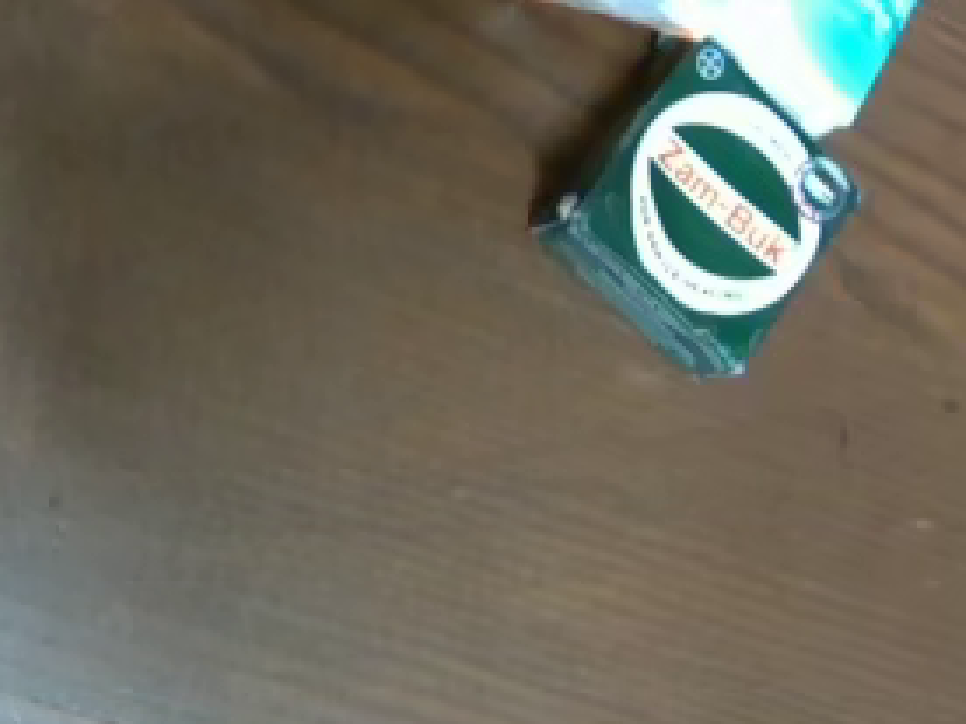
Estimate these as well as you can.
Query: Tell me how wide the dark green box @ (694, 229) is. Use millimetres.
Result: 60 millimetres
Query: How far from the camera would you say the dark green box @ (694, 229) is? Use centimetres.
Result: 28.5 centimetres
